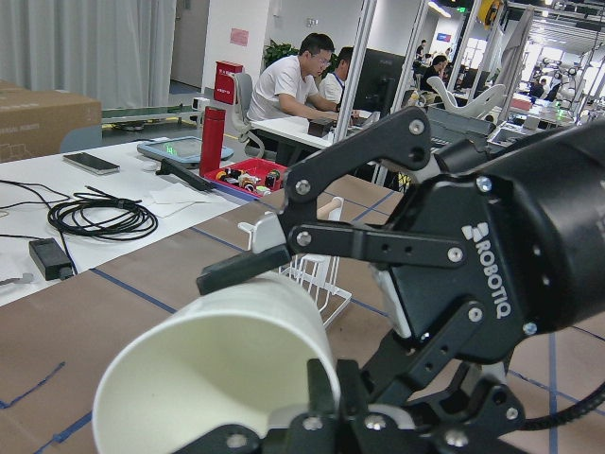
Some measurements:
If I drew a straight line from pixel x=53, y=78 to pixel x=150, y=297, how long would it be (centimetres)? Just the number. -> 364.3
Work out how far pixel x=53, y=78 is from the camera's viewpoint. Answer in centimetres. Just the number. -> 356.0
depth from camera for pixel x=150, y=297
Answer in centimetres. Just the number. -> 68.8
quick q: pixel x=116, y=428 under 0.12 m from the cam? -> no
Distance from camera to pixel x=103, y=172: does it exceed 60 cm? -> yes
